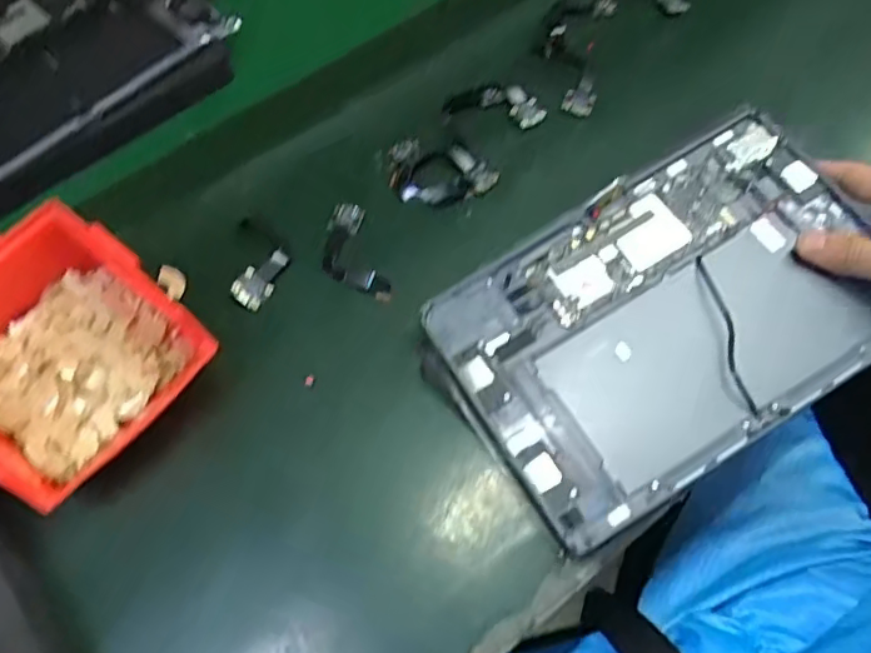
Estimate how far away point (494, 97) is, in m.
0.506
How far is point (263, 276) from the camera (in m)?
0.455
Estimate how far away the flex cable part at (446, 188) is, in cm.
48.9
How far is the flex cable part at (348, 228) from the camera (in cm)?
46.9
